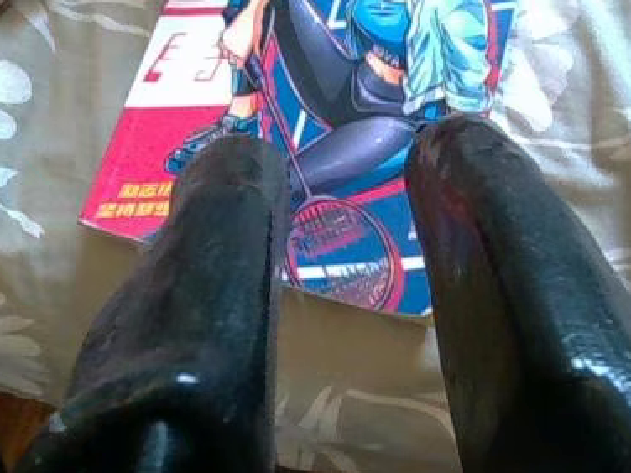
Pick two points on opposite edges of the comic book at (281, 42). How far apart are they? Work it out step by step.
Actual size ≈ 14.5 cm
Edges: (163, 8), (489, 104)
Size in pixels = √((489 − 163)² + (104 − 8)²) = 340 px
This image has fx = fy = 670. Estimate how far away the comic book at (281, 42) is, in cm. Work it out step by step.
Distance = focal length × actual size ÷ size in pixels = 670 × 14.5 ÷ 340 = 28.6 cm
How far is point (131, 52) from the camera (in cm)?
29.0
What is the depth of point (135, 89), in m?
0.28
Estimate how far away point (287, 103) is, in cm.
27.8
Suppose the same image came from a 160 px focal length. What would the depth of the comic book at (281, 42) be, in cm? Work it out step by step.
Distance = focal length × actual size ÷ size in pixels = 160 × 14.5 ÷ 340 = 6.8 cm
